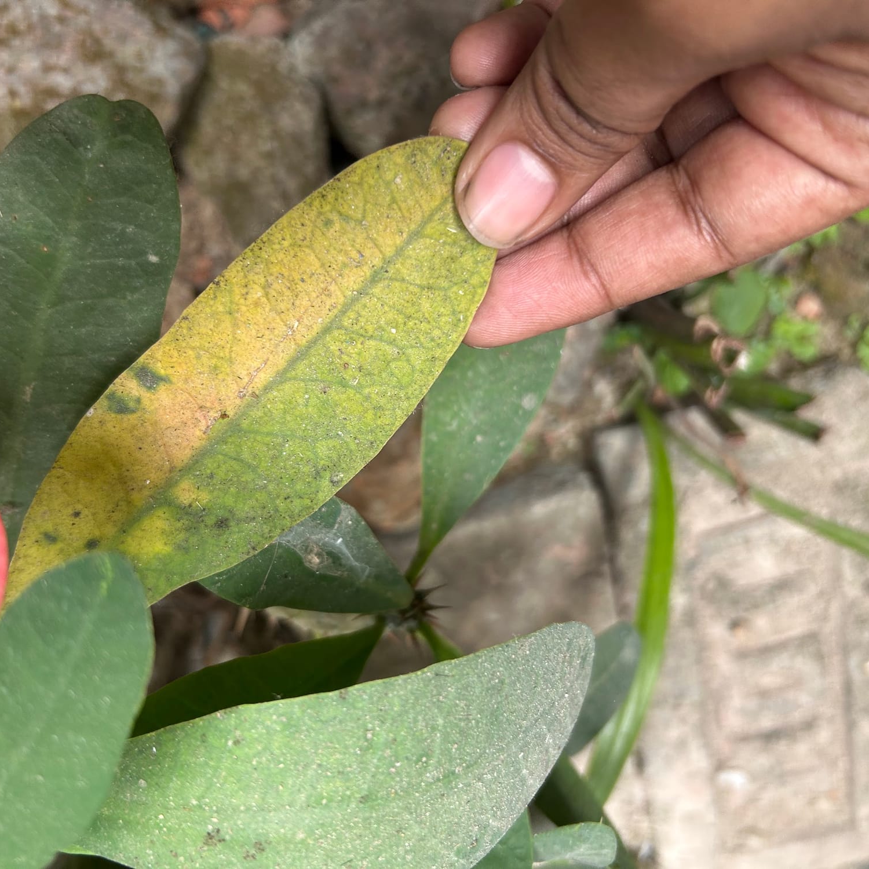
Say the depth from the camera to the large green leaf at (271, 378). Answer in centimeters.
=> 16.4 cm
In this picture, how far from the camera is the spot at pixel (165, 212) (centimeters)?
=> 17.2 cm
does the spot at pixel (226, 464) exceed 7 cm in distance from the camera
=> yes
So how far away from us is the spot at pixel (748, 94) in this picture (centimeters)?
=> 20.7 cm
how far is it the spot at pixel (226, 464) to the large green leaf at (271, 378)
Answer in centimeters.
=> 1.4 cm
